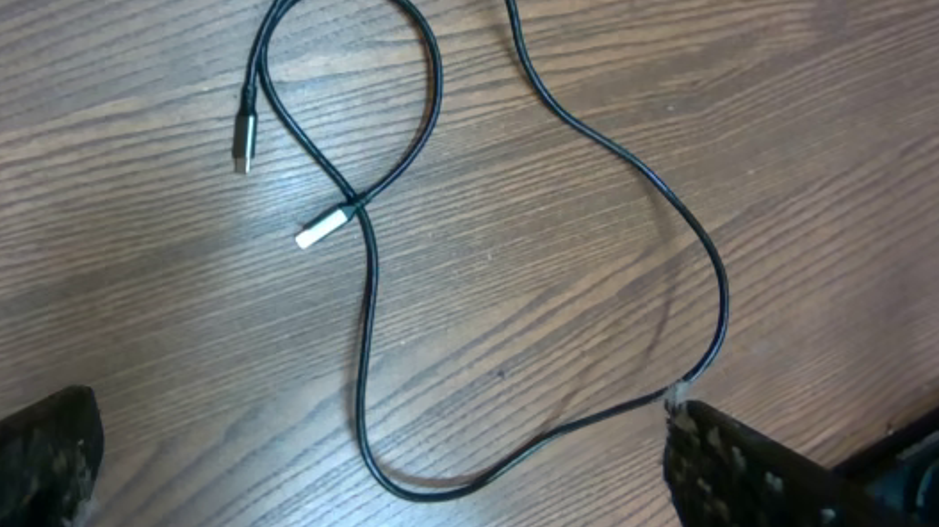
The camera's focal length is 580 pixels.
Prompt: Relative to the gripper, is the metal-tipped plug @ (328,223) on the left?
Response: Yep.

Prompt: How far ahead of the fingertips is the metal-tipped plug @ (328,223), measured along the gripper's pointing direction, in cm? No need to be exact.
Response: 20 centimeters along the approach axis.

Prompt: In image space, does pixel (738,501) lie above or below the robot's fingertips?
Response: In the photo, pixel (738,501) is below the robot's fingertips.

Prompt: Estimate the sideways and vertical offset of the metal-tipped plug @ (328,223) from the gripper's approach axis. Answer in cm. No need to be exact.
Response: It's 3 centimeters to the left and 6 centimeters down.

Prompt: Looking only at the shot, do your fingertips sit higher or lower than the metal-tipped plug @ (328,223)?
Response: The fingertips are lower in the shot.

